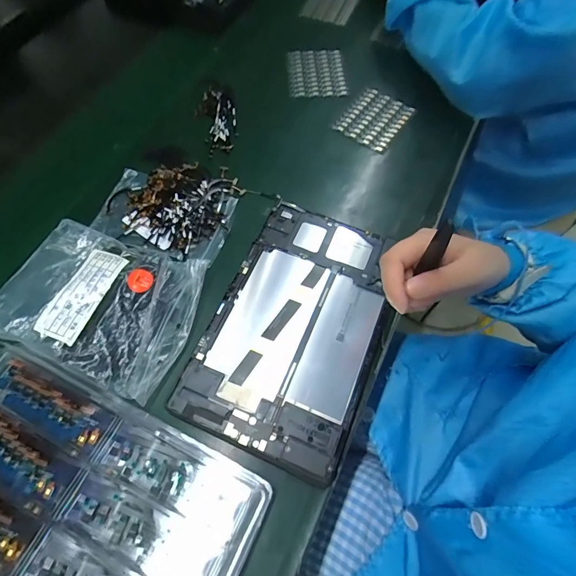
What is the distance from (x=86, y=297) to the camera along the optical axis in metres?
0.350

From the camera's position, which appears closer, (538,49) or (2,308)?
(2,308)

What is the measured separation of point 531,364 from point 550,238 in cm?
16.3

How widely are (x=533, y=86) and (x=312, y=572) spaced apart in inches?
25.78

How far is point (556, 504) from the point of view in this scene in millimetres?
250

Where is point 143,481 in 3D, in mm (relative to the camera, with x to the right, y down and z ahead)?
(-113, 151, 285)

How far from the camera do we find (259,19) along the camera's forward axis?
0.647 metres

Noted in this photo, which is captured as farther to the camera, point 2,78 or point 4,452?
point 2,78

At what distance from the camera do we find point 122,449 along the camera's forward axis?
29.6cm

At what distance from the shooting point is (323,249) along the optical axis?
38.3 centimetres

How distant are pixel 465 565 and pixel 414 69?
585mm

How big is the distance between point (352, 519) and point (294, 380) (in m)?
0.251

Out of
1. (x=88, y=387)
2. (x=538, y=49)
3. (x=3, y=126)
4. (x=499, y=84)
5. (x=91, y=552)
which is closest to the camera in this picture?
(x=91, y=552)

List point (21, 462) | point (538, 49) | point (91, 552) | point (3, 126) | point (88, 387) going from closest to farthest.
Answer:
point (91, 552) < point (21, 462) < point (88, 387) < point (538, 49) < point (3, 126)

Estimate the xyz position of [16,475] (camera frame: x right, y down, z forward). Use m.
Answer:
(-0.212, 0.147, 0.286)

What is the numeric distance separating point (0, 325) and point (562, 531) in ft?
1.538

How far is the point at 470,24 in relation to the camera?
453mm

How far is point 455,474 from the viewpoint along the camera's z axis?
14.31 inches

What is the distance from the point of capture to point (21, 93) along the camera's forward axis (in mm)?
1013

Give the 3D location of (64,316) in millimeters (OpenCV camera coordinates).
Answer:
(-207, 26, 339)

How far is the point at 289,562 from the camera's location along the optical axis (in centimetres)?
28.6

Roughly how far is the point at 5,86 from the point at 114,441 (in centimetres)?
114.9
